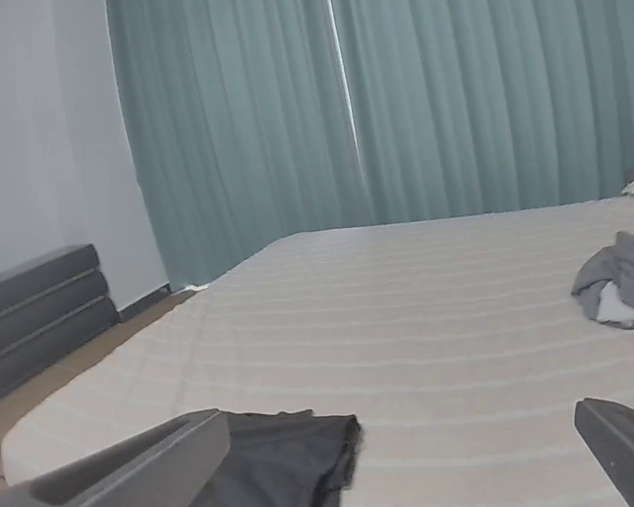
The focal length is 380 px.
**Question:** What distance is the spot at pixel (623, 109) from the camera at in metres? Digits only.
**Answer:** 1.36

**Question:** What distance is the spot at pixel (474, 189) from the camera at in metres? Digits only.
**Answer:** 1.78

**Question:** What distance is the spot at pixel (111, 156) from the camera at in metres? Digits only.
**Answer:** 2.42

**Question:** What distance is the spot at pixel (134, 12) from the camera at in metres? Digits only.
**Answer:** 2.21

